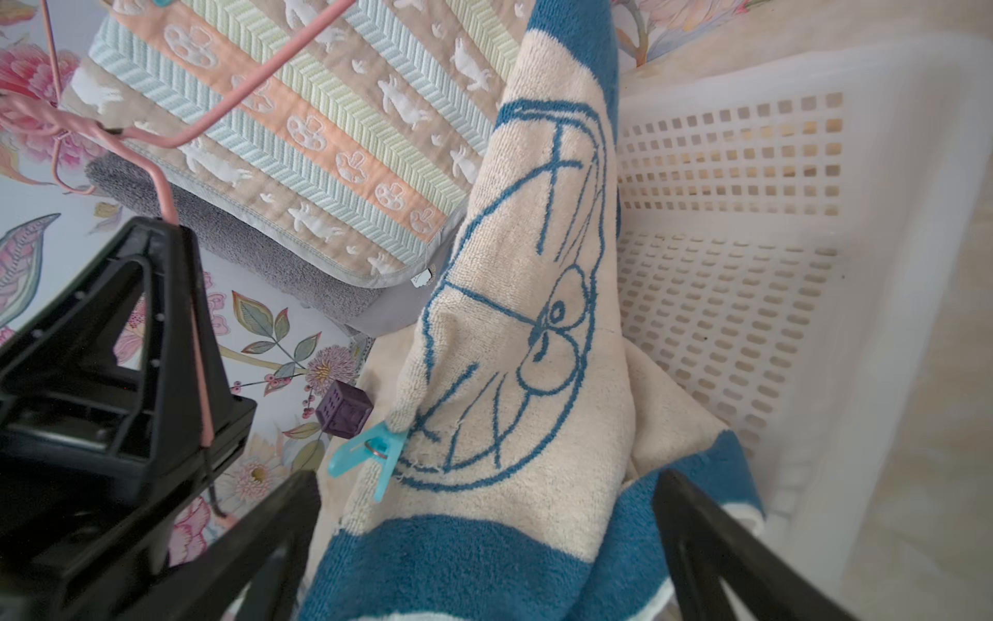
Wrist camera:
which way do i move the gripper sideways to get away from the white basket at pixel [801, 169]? Left
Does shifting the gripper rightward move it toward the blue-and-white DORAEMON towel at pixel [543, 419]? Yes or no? Yes
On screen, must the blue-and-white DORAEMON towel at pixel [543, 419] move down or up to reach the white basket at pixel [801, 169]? Up
